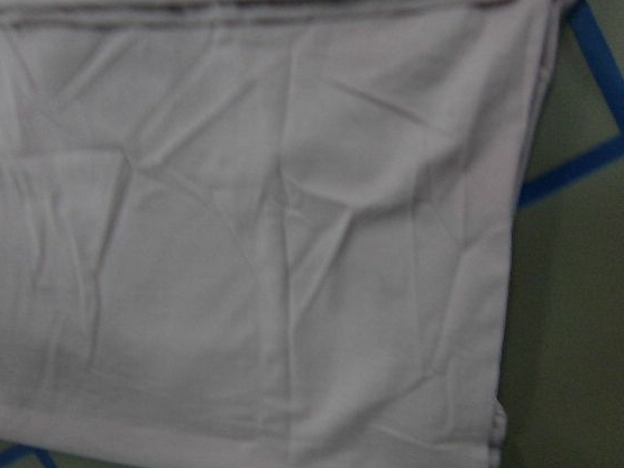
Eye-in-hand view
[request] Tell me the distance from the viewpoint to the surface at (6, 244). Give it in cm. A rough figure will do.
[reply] I'd estimate 30 cm.
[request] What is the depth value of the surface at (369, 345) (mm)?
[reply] Depth: 278 mm.
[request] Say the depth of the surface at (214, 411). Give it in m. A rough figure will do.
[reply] That's 0.30 m.
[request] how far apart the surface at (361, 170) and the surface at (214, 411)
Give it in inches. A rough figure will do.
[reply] Just about 6 in.
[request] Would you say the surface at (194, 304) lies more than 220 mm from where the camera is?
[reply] Yep
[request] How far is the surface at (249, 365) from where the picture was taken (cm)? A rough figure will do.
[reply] 29 cm from the camera.
